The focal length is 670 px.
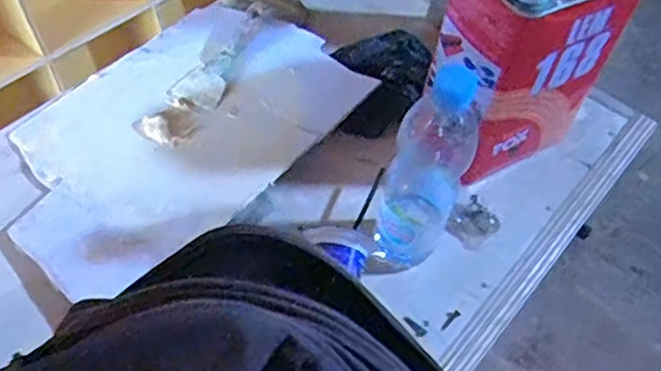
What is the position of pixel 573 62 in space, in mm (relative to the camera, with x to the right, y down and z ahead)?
(244, -124, 669)

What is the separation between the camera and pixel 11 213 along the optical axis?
0.680 m

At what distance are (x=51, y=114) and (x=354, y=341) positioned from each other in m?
0.546

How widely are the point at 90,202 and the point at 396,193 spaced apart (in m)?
0.312

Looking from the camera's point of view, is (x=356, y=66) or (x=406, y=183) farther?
(x=356, y=66)

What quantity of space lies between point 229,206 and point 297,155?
0.098 meters

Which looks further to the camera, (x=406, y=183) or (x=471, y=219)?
(x=471, y=219)

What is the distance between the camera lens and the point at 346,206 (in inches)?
28.56

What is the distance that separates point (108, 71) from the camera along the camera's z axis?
80.7cm

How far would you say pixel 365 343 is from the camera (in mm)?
363

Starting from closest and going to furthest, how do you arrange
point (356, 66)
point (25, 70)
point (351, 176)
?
point (351, 176) → point (356, 66) → point (25, 70)

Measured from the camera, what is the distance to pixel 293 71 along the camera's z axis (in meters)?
0.792

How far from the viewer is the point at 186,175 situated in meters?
0.716

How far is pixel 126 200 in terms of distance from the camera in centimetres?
69.1

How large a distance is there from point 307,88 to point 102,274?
31.6 cm

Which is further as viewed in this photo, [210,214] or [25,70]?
[25,70]

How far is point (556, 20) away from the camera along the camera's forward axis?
606 millimetres

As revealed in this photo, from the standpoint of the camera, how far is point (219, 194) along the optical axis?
2.288 ft

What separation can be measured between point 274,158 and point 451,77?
0.829ft

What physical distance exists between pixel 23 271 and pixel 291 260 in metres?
0.352

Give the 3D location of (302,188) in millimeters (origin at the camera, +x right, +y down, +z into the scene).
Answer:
(-31, 4, 729)

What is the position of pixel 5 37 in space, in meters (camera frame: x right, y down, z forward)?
(-0.754, -0.344, 1.548)

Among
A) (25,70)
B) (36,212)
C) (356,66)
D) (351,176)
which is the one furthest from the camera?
(25,70)
